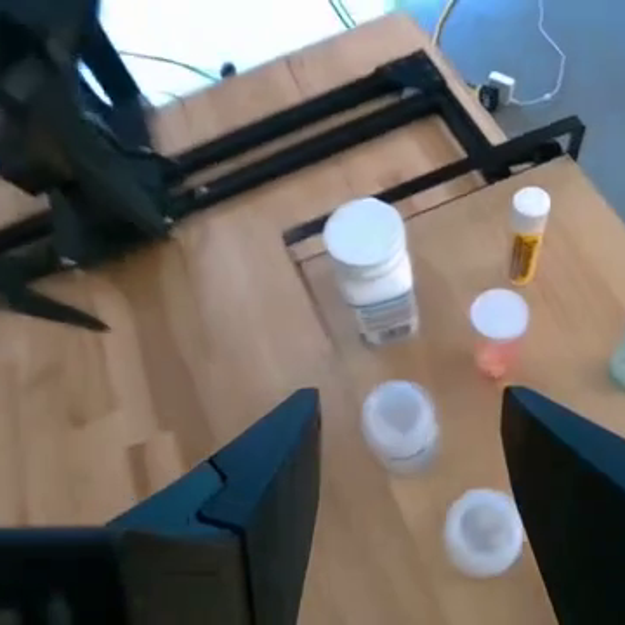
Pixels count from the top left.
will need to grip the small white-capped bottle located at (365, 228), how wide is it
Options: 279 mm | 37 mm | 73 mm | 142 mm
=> 37 mm
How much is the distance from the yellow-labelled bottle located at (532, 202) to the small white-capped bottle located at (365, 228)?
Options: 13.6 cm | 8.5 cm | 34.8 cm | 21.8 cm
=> 8.5 cm
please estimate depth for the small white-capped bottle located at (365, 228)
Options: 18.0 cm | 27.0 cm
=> 27.0 cm
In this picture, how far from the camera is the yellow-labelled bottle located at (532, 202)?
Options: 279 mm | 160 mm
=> 279 mm
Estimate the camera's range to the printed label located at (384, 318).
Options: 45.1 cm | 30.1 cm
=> 30.1 cm
